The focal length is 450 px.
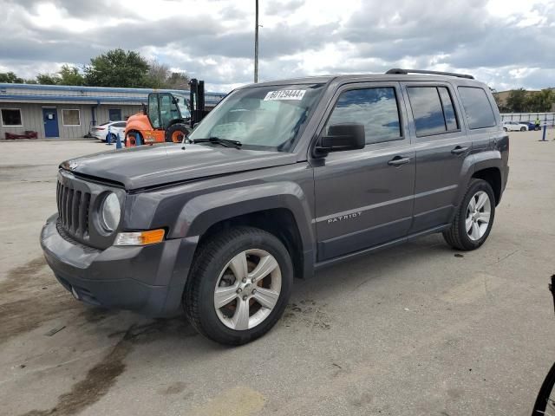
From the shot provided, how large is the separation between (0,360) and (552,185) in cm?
1055

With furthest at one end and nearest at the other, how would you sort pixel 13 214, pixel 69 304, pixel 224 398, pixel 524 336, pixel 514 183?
pixel 514 183
pixel 13 214
pixel 69 304
pixel 524 336
pixel 224 398

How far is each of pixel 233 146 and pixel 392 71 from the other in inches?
76.3

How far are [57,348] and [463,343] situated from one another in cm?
286

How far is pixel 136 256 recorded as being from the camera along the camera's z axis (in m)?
2.68

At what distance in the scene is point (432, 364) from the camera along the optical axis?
2.92 metres

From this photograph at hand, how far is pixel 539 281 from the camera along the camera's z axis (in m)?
4.31

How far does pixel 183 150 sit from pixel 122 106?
118ft

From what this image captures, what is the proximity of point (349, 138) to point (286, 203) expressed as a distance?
659mm

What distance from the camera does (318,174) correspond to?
3.45 metres

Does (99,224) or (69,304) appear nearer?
(99,224)

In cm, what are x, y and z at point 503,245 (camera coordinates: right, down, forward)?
(273, 46, 547)

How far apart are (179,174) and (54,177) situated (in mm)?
10128

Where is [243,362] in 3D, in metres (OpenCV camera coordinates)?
(-0.23, 1.03, 3.00)

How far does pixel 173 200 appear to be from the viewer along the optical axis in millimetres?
2756

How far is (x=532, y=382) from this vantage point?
2.72 m

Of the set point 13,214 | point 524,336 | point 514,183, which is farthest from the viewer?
point 514,183

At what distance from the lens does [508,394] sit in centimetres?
261

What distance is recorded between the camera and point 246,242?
120 inches

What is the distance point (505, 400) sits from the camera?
2.56 meters

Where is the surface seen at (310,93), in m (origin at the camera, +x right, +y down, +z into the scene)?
(0.27, -0.94, 3.71)

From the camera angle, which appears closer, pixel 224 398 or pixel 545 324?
pixel 224 398

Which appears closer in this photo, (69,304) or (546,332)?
(546,332)
